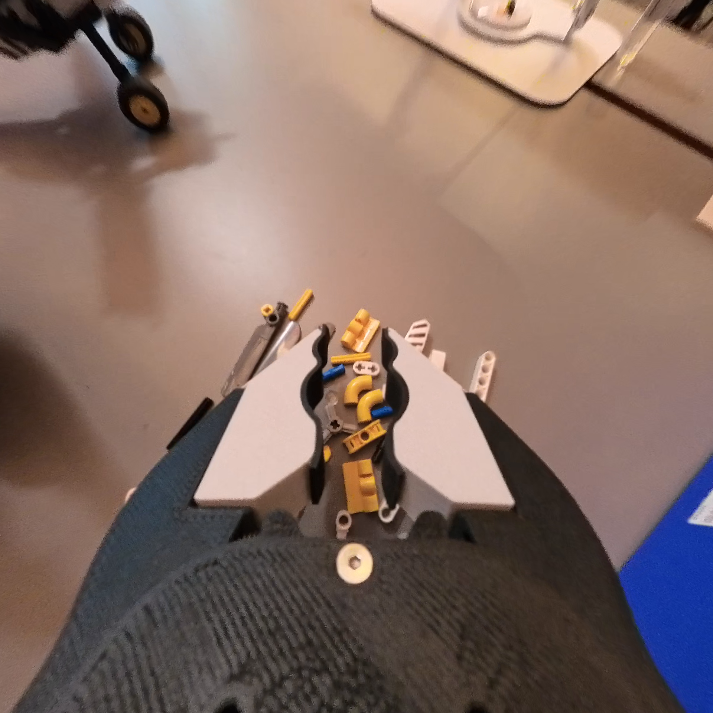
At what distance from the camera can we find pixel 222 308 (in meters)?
0.184

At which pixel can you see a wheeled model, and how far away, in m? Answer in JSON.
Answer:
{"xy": [142, 104], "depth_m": 0.209}

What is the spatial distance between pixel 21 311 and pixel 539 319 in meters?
0.315

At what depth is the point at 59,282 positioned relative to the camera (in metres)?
0.183

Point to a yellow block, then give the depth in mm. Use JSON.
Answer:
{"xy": [360, 486], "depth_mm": 149}

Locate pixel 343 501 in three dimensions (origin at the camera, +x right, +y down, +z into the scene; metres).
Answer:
(-0.006, 0.074, 0.152)

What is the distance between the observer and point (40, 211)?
0.199 metres

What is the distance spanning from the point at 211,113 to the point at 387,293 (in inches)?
8.31

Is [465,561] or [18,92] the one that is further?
[18,92]

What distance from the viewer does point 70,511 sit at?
0.468 feet

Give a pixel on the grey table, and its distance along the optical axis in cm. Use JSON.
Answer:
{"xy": [347, 193], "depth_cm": 22.1}

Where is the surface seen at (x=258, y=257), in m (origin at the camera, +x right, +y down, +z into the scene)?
(-0.065, -0.066, 0.198)

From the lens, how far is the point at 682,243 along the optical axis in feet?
0.731

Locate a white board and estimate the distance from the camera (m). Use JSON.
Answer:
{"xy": [539, 65], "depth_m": 0.281}

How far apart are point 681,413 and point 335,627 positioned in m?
0.238

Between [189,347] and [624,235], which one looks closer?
[189,347]

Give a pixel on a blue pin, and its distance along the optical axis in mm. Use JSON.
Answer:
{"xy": [334, 373], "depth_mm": 169}

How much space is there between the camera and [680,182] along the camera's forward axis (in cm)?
24.5

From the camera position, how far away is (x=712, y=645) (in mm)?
96

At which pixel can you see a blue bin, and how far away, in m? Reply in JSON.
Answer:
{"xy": [679, 578], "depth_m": 0.123}

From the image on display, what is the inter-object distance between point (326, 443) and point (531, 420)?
11.7cm

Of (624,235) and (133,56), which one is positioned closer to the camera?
(624,235)

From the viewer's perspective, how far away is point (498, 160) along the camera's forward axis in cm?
24.1
